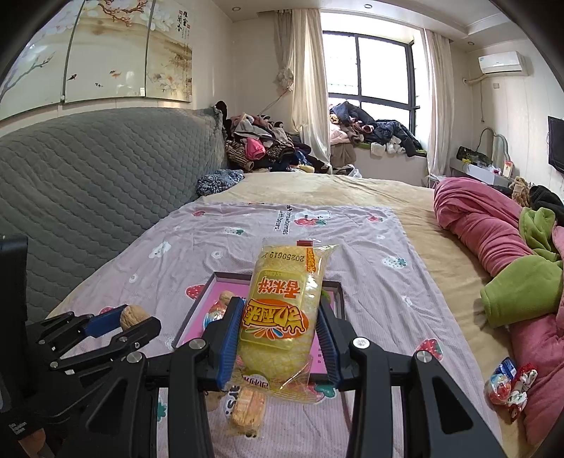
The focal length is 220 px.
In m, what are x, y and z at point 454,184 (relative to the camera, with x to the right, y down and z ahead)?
(0.711, -0.252, 0.640)

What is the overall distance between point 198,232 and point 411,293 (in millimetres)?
695

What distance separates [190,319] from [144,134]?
0.932m

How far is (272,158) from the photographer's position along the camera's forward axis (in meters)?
1.775

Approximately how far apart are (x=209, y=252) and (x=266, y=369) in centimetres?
58.1

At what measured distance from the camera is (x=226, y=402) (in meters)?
0.268

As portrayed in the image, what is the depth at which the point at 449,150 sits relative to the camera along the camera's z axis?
2.052m

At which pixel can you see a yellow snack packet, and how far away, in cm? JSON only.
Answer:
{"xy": [282, 313], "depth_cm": 10.1}

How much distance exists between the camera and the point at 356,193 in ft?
3.776

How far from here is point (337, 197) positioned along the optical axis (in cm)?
108.6

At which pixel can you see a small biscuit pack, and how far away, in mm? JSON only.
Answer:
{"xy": [247, 409], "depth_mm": 239}

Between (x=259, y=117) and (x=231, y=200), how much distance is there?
133.7 centimetres

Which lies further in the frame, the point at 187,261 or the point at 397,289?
the point at 187,261

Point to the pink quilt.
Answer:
[493, 226]

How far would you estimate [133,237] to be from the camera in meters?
0.760

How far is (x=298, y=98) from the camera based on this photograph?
82.36 inches

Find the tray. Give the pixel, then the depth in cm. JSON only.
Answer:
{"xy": [197, 305], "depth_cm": 43.3}

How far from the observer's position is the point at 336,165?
8.007 feet

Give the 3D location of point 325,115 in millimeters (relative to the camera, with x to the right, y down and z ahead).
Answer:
(532, -1523, 2146)

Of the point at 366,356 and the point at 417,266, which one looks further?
the point at 417,266
